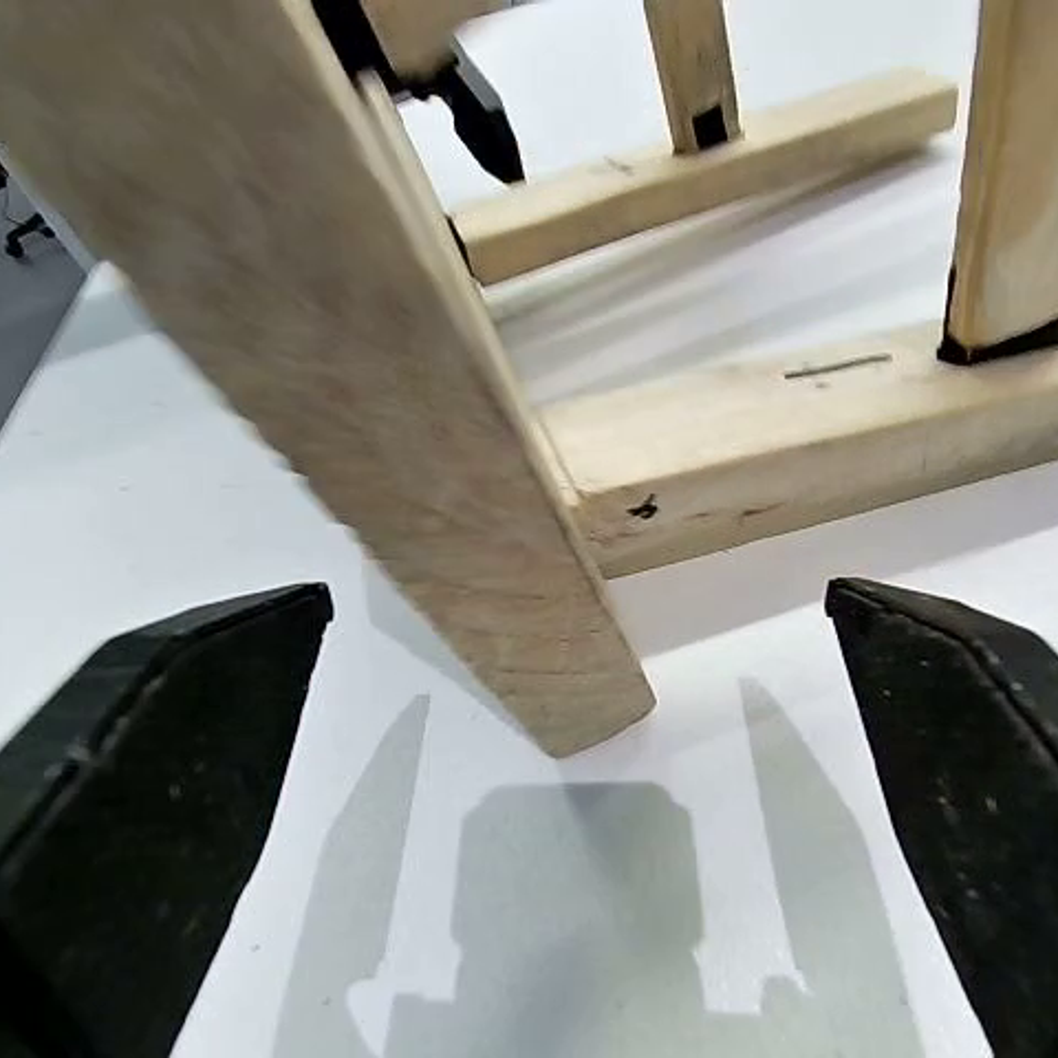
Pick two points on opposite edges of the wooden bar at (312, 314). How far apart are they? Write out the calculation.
Real size ≈ 2.6 cm
Edge pixels: (226, 392), (420, 219)
Apparent size = √((420 - 226)² + (392 - 219)²) = 260 px
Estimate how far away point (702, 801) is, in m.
0.13
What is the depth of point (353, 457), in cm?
7.8
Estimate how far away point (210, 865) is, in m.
0.07
